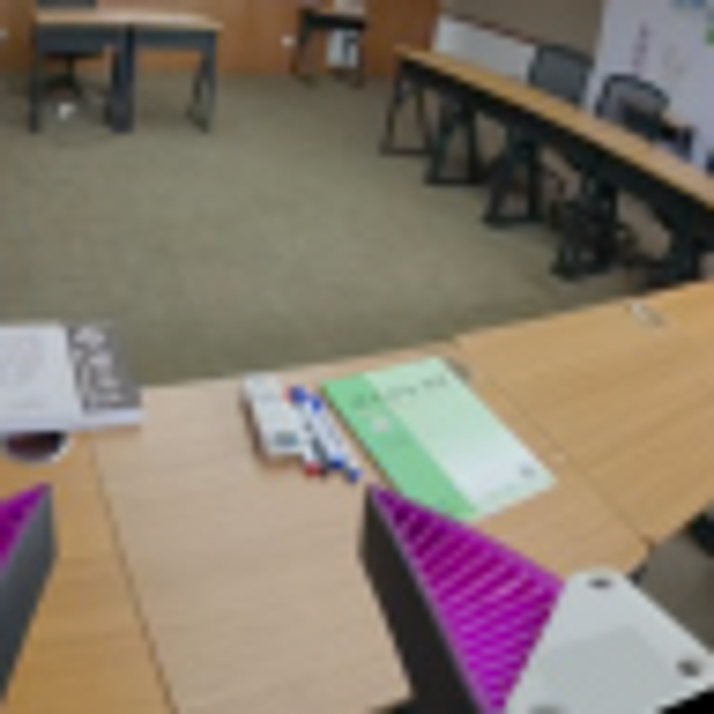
### What's the depth of pixel (345, 11) in this frame? Answer in feet. Leave out the unit.
20.1

### Distance, the long wooden table at (167, 539) to the green sheet at (435, 427)? Answer in feet. Leave out the unit.
1.3

### I'd like the distance from the camera to the green sheet at (435, 427). Answer in feet. Leave out the unit.
2.8

### What is the depth value of pixel (130, 338)? Answer in feet. Leave out the unit.
6.9

### Is the camera closer to the long wooden table at (167, 539) than to pixel (122, 249)? Reply YES or NO.
YES

### quick q: pixel (145, 115) under 30ft from the cam? Reply YES or NO.
YES

### what is distance of pixel (211, 130) to the camera
Answer in feet. Leave out the unit.
13.6

### what is distance between pixel (130, 338) and pixel (293, 613)
Answer in feet. Leave out the unit.
5.6

